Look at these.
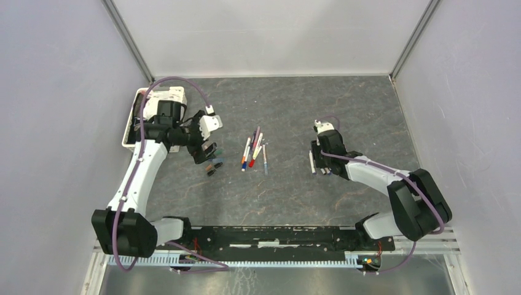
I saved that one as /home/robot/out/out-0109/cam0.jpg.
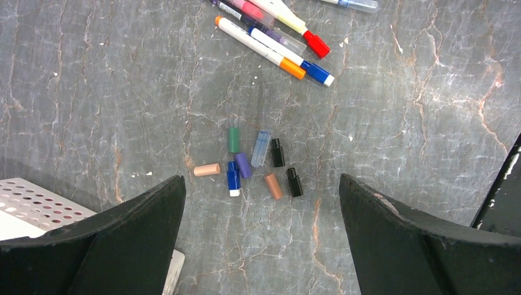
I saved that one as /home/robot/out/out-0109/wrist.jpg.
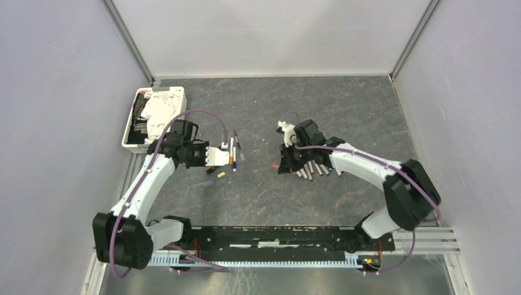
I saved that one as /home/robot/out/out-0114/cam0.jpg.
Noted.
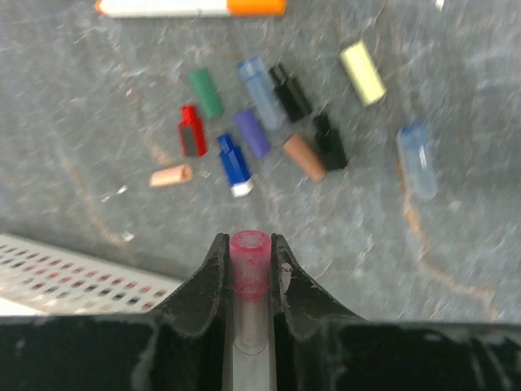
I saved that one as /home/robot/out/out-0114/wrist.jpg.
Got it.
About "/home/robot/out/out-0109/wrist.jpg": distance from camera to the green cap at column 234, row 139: 317 millimetres
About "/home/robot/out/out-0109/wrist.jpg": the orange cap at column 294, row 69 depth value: 299 millimetres
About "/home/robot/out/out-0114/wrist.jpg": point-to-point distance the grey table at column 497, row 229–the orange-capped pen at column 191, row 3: 216 millimetres
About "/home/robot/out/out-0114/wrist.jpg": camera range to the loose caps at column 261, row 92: 224 millimetres
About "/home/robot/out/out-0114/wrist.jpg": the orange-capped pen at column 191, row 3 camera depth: 215 millimetres
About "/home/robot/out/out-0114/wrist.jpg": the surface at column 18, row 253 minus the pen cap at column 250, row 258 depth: 259 millimetres
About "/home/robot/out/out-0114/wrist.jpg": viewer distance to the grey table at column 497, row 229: 216 millimetres
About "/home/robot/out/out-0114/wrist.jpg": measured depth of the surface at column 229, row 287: 92 millimetres
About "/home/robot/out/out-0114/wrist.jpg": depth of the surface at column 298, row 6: 203 millimetres
